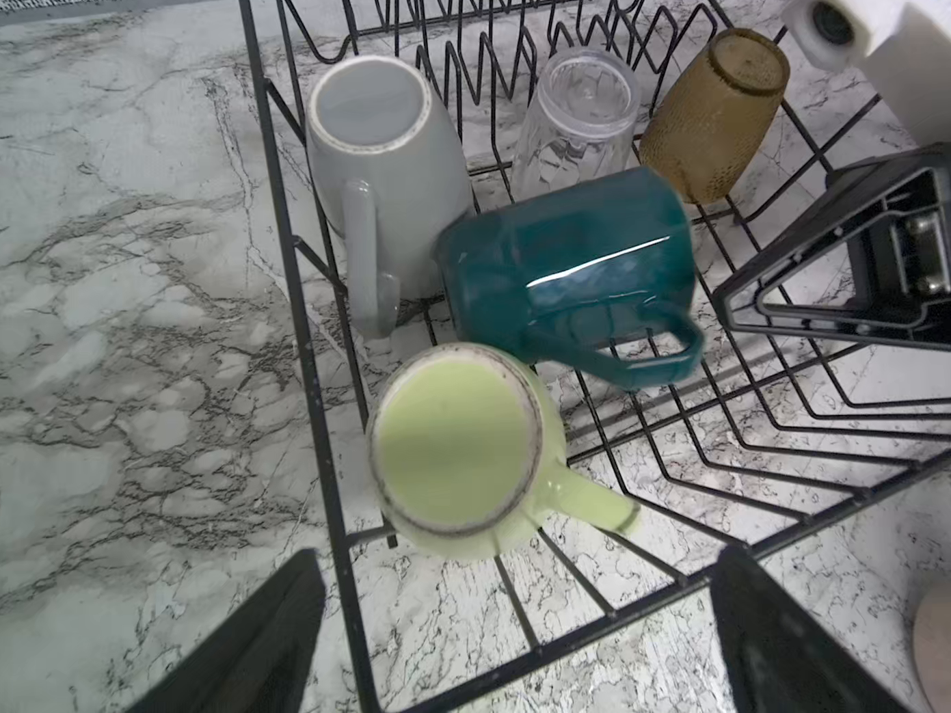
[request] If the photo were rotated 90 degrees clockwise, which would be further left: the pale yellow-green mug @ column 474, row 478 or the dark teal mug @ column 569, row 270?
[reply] The pale yellow-green mug.
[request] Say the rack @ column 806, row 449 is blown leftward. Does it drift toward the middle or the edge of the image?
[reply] The middle.
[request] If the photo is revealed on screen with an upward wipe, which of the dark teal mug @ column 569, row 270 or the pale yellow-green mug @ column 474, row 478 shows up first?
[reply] The pale yellow-green mug.
